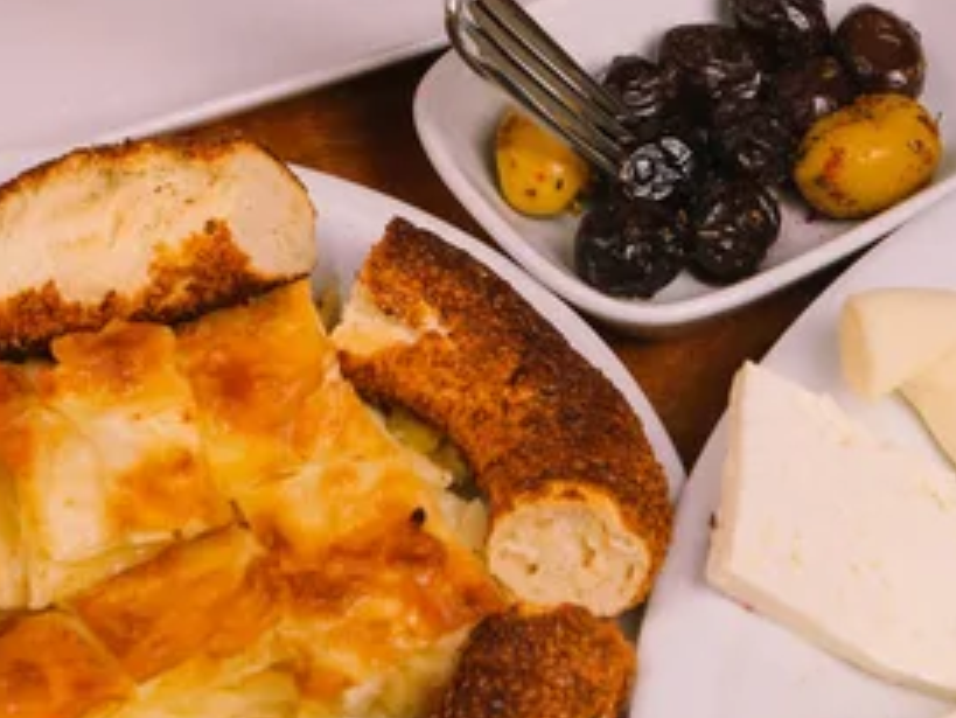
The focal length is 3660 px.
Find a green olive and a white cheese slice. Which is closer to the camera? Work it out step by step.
Green olive: at (866, 155), depth ≈ 68.5 cm
White cheese slice: at (887, 551), depth ≈ 61.4 cm
Comparison: 61.4 < 68.5
Answer: white cheese slice
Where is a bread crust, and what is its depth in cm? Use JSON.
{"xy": [506, 404], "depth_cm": 62.7}
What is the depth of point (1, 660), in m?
0.59
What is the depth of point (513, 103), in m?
0.69
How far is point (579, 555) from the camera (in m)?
0.61
